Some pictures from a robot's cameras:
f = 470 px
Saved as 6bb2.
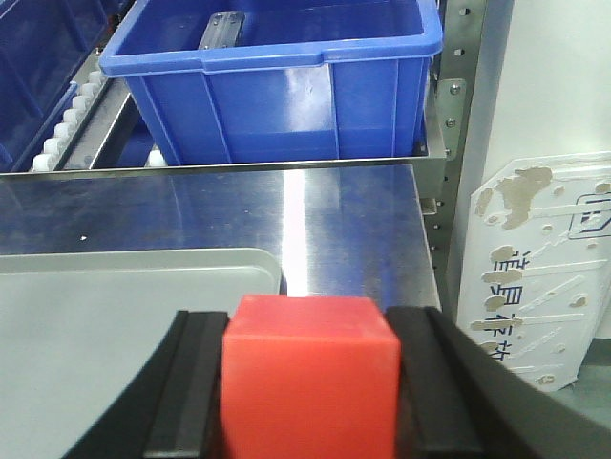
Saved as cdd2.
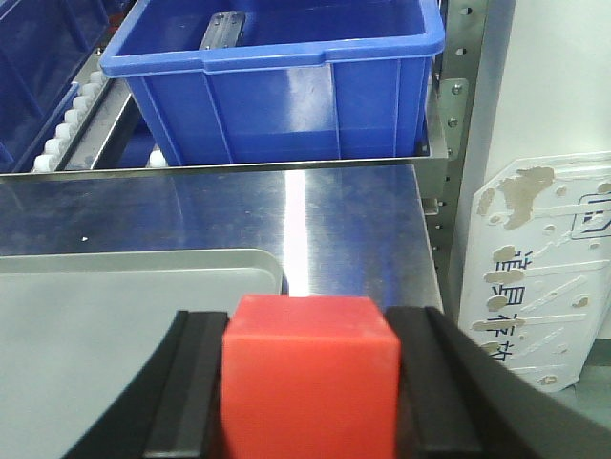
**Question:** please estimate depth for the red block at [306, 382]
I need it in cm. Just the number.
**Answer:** 8.9

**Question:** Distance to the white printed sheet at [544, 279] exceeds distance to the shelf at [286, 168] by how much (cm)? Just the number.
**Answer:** 42.1

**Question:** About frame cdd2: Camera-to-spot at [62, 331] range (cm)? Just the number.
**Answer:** 40.1

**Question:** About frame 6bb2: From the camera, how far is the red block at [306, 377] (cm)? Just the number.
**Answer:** 8.9

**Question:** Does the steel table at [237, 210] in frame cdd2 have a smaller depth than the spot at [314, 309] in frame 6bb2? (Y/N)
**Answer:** N

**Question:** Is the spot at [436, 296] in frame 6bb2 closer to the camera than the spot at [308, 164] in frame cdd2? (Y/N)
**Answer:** Y

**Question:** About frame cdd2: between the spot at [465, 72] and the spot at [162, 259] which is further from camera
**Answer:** spot at [465, 72]

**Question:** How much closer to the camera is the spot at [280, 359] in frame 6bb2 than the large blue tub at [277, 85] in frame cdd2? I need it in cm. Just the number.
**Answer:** 40.9

